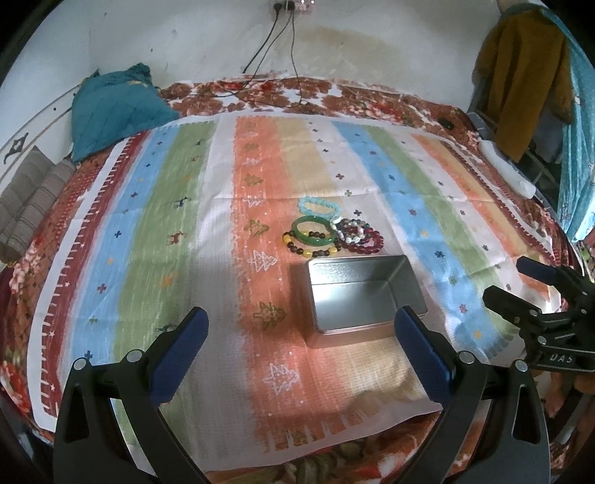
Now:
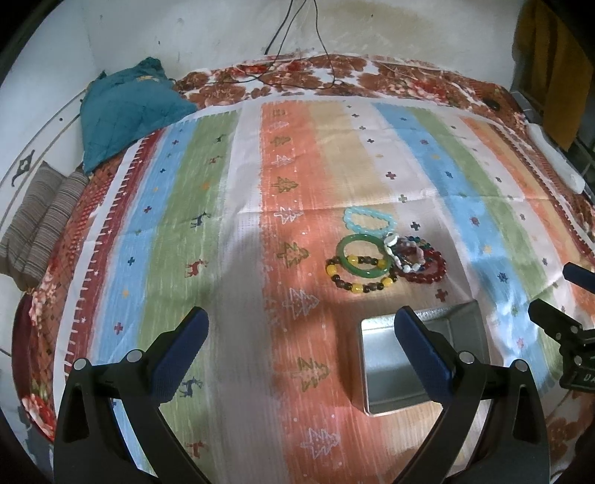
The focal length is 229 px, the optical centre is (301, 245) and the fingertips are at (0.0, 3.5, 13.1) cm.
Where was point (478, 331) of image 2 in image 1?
[412, 287]
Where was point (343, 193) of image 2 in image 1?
[299, 187]
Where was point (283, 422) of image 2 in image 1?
[247, 357]
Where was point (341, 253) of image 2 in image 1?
[295, 228]
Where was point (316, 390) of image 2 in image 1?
[275, 330]
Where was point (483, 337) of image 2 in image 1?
[419, 294]
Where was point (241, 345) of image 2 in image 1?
[212, 293]
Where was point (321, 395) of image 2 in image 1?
[280, 334]
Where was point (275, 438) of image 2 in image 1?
[240, 373]
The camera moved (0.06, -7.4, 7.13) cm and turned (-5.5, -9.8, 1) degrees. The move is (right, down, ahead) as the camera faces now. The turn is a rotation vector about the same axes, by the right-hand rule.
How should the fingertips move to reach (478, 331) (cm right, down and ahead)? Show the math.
Same point in image 1: (412, 287)
Lens distortion: too large to triangulate
Depth ≈ 17.4 cm
Right of the camera ≈ 18.4 cm
Down from the camera ≈ 8.9 cm
Offset = (right, down, depth) - fingertips = (18.4, 8.9, 17.4) - (0.0, 3.5, 13.1) = (18.4, 5.4, 4.3) cm
Is that point where the fingertips would close? no
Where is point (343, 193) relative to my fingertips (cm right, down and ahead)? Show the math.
Same point in image 1: (299, 187)
Lens distortion: small
Without the rotation = (299, 187) rotated by (5.5, 9.8, -1) degrees = (338, 162)
Shift in y = 162 - 193 = -31 px
Pixels from centre = 162 - 245 = -83 px
Depth = (focal length × move down - pixels from centre × move ahead) / shift = (229 × (-7.4) - (-83) × 7.13) / (-31) = (-1694.6 - (-591.79)) / (-31) = -1102.81 / (-31) = 35.6 cm
Right of the camera ≈ 6.7 cm
Down from the camera ≈ -8.4 cm
Offset = (right, down, depth) - fingertips = (6.7, -8.4, 35.6) - (0.0, 3.5, 13.1) = (6.7, -11.9, 22.5) cm
Is that point where the fingertips would close? no
